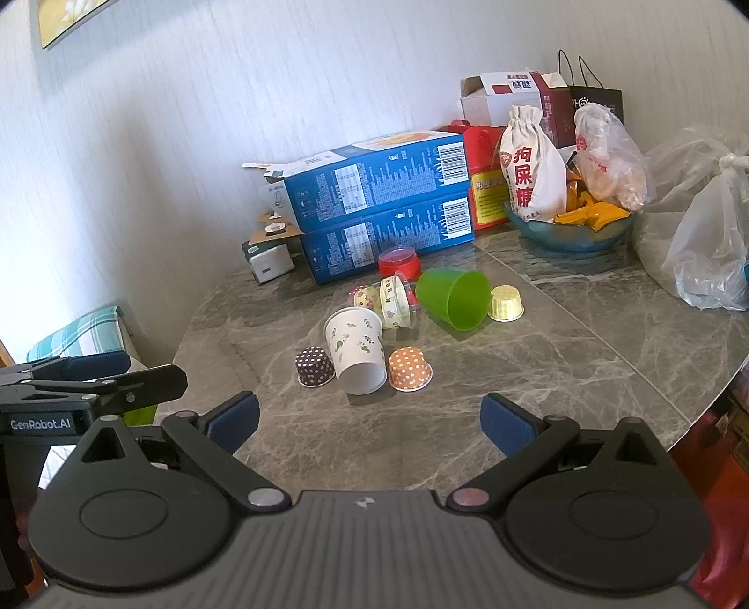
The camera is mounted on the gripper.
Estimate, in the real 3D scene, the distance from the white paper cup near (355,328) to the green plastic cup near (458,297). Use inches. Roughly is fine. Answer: 5 inches.
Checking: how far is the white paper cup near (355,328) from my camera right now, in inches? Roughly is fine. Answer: 15 inches.
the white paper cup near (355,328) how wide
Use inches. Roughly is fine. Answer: 2 inches.
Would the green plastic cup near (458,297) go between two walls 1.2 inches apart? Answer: No.
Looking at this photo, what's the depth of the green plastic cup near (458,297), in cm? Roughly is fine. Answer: 42 centimeters.
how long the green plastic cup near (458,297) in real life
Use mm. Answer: 94 millimeters.
